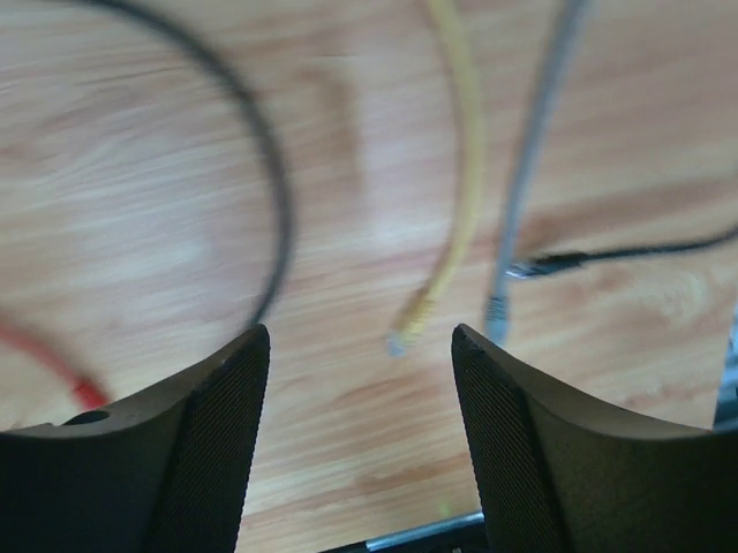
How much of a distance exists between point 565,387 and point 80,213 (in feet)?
0.819

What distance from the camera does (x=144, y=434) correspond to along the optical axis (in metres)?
0.066

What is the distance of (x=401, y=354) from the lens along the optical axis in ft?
0.992

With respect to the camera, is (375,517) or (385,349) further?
(375,517)

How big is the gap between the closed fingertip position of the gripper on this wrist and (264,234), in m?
0.127

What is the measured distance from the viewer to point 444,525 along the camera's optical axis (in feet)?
1.297

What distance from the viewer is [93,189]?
0.233 meters

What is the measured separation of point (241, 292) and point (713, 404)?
0.383m

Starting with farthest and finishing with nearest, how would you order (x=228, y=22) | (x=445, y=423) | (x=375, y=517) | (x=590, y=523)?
1. (x=375, y=517)
2. (x=445, y=423)
3. (x=228, y=22)
4. (x=590, y=523)

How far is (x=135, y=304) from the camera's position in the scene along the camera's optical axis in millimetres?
265

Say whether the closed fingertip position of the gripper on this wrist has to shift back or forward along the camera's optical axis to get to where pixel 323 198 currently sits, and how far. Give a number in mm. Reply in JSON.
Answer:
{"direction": "forward", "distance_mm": 101}

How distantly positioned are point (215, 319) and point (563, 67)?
0.244m

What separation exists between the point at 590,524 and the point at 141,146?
242mm

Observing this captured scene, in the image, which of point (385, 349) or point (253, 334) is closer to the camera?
point (253, 334)

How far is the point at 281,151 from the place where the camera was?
0.773ft

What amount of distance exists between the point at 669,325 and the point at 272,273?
0.284 m

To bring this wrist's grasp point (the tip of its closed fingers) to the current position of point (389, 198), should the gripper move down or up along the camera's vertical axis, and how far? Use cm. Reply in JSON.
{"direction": "up", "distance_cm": 6.3}

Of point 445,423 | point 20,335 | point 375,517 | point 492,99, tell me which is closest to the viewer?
point 492,99

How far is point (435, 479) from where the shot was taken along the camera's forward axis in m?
0.362

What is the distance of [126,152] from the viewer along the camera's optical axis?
22.7 centimetres

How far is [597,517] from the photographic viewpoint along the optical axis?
0.203 ft

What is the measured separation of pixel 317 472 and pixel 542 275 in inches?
8.75

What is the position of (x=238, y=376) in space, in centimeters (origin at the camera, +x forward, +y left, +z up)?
(11.3, 3.2, -2.6)

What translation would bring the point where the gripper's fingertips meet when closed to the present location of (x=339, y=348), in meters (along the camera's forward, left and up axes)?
(0.146, 0.015, -0.029)

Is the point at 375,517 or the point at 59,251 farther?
the point at 375,517

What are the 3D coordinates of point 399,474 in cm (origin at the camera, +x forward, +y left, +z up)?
(35.5, -2.8, -15.9)

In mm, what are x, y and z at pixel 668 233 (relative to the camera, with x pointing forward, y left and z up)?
(286, -197, 27)
